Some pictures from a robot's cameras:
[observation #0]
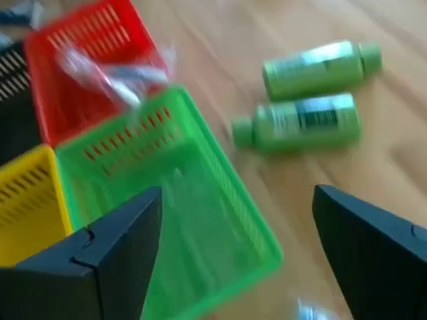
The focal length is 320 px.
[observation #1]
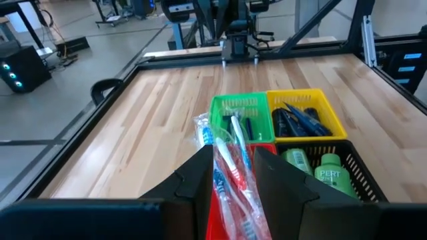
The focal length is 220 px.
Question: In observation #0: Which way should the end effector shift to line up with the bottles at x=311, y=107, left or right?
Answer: right

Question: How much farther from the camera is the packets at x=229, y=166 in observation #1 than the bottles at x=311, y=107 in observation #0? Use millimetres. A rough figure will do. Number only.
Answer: 66

